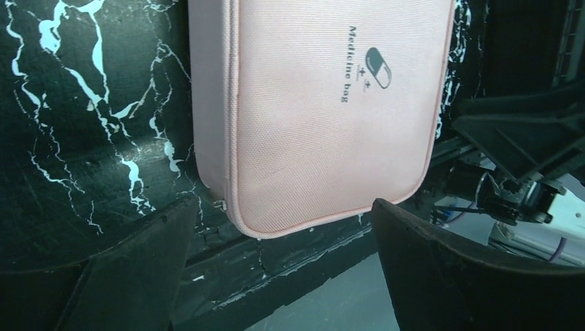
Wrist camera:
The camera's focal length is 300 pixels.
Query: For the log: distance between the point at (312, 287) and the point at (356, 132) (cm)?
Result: Roughly 26.8 centimetres
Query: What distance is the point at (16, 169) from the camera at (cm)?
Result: Roughly 20.6 centimetres
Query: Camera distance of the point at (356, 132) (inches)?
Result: Roughly 9.2 inches
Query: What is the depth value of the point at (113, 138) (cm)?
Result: Roughly 23.4 centimetres
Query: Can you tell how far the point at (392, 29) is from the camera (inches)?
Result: Roughly 9.0 inches
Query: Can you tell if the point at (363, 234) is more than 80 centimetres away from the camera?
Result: No
